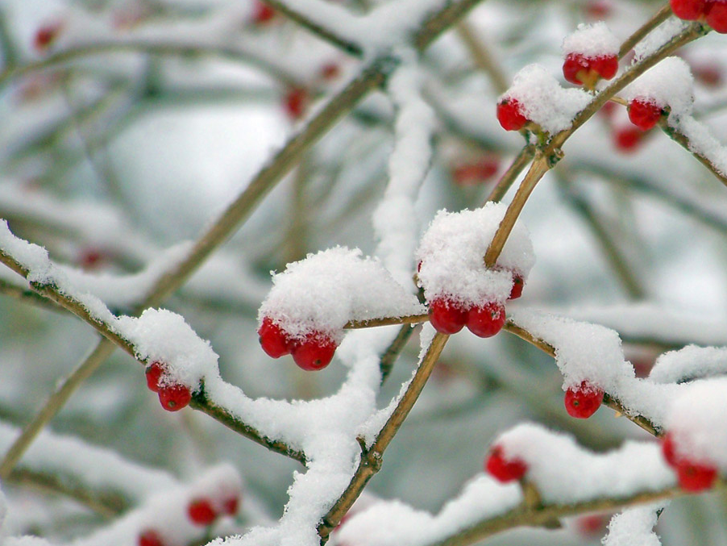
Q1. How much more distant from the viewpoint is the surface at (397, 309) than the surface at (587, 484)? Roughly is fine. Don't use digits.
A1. Four centimetres

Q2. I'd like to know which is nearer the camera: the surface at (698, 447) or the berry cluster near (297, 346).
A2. The surface at (698, 447)

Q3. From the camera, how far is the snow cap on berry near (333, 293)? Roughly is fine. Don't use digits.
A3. Twenty-one centimetres

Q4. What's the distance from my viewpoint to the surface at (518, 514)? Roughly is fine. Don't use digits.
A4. Eighteen centimetres

